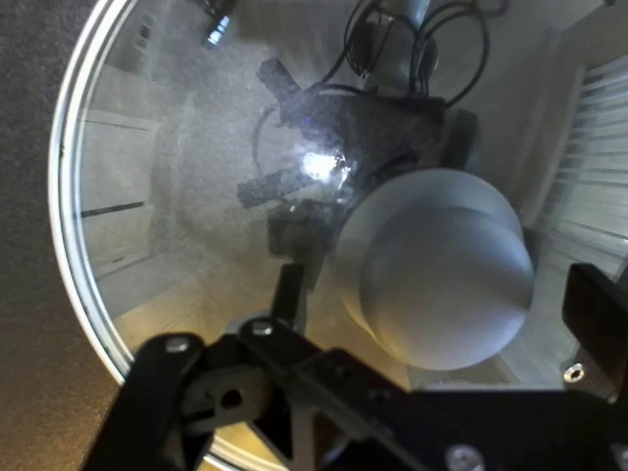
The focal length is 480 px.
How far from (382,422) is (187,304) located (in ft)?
0.456

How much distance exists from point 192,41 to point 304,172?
6.0cm

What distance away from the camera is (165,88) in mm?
179

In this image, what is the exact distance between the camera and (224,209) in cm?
19.2

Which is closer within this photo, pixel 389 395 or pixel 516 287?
pixel 389 395

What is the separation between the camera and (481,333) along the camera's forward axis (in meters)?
0.130

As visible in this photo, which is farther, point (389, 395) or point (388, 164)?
point (388, 164)

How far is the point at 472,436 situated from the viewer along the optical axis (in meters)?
0.073

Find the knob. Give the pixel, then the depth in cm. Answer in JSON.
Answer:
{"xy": [446, 287], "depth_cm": 12.9}

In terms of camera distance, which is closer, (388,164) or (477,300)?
(477,300)

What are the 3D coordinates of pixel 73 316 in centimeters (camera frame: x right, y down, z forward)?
(-9.9, 3.4, 20.6)

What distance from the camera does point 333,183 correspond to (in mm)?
186

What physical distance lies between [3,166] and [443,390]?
0.581ft

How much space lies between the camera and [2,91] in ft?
0.585

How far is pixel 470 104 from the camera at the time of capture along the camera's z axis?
175 mm

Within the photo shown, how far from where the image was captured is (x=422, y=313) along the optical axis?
131mm

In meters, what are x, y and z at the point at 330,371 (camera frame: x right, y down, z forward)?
(0.003, 0.026, 0.093)

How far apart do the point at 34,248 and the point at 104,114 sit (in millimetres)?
62
